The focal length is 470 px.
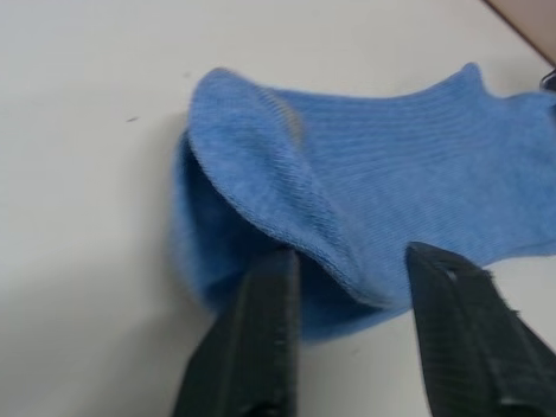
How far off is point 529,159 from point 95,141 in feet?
0.627

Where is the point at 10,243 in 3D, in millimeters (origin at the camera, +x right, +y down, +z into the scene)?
(-58, 8, 106)

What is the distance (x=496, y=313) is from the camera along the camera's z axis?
0.068 m

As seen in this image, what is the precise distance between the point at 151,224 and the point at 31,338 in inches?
1.45

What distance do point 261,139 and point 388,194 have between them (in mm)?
67

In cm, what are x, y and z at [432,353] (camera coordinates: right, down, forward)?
(2.6, 2.4, 7.7)

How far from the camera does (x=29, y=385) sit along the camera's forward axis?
93 millimetres

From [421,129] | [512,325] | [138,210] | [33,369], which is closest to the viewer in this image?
[512,325]

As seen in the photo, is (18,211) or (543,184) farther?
(543,184)

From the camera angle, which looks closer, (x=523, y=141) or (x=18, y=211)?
(x=18, y=211)

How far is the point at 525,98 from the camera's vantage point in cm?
23.2

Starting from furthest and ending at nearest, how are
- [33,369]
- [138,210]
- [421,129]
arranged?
[421,129]
[138,210]
[33,369]

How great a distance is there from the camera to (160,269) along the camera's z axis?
116mm

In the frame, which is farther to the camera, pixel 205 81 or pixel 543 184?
pixel 543 184

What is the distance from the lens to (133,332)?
106 mm

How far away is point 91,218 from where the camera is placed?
116 millimetres

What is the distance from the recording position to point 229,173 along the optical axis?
10.3 cm

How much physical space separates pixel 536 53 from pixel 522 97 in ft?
0.487

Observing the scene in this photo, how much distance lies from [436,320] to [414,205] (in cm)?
9.4

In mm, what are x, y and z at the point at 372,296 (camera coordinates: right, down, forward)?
(23, 22, 115)

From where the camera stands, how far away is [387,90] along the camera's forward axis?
0.728 ft

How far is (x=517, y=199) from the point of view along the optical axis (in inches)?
7.83
